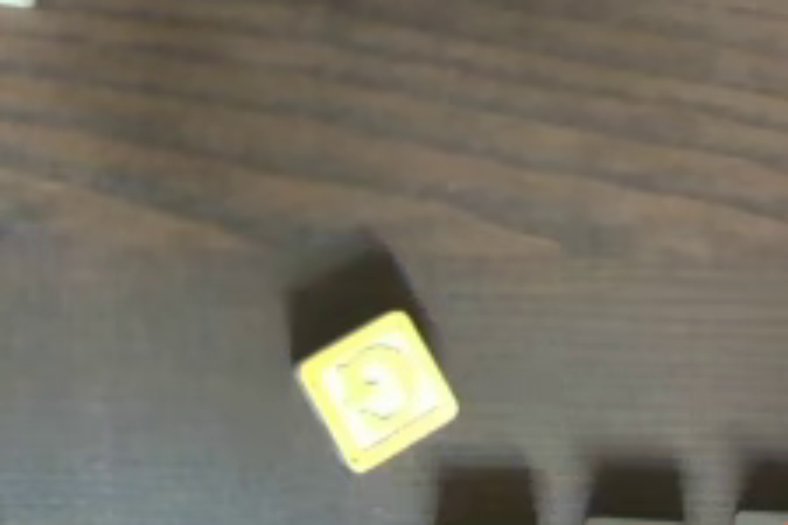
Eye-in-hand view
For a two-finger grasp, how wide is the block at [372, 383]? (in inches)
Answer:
About 1.2 in, judging by the image.
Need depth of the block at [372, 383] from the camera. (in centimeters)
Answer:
27.9 cm, roughly.
